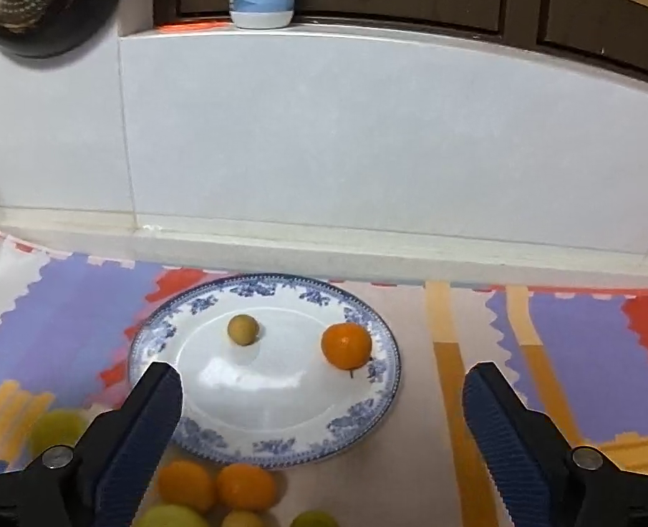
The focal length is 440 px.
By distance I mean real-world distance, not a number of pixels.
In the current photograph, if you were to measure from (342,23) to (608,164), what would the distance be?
30.6 centimetres

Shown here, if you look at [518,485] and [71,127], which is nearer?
[518,485]

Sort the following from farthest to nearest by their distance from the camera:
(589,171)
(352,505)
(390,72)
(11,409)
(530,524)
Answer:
(589,171) > (390,72) > (11,409) > (352,505) > (530,524)

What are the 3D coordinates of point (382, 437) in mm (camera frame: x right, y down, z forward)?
(42, 125, 297)

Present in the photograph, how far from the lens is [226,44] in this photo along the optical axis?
0.35m

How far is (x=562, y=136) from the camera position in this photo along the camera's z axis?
0.37 metres

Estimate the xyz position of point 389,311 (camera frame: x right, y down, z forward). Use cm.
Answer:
(6.2, 4.5, 41.4)

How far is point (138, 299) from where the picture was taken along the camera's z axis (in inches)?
16.17

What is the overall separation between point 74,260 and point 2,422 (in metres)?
0.23

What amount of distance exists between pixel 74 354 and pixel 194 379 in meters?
0.12

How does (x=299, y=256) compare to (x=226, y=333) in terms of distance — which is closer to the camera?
(x=226, y=333)

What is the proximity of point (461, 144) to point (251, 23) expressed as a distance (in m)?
0.22

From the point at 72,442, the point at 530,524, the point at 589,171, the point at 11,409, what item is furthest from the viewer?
the point at 589,171

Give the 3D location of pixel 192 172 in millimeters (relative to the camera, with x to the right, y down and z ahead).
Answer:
(-129, -89, 413)

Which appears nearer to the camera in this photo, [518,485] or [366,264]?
[518,485]

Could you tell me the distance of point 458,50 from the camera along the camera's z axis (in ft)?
1.10

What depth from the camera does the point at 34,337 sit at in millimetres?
349

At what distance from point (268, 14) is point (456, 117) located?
191mm

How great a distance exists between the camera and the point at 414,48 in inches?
13.35

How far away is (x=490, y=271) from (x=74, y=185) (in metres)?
0.46

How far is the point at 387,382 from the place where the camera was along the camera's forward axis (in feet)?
1.07

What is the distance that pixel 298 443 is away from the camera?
0.914 feet

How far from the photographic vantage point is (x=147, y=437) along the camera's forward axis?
0.09 m
